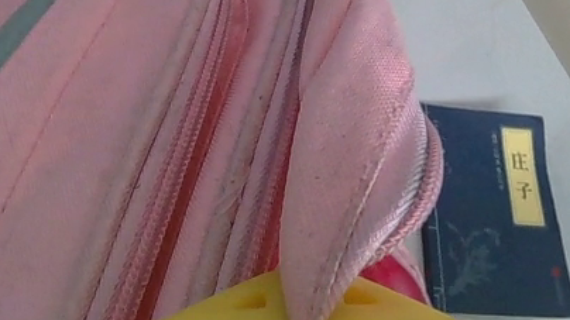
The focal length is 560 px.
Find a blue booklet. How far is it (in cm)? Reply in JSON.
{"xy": [495, 261], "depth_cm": 46.9}
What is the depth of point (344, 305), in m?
0.078
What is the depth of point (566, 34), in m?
0.710
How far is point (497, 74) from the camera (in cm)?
60.2
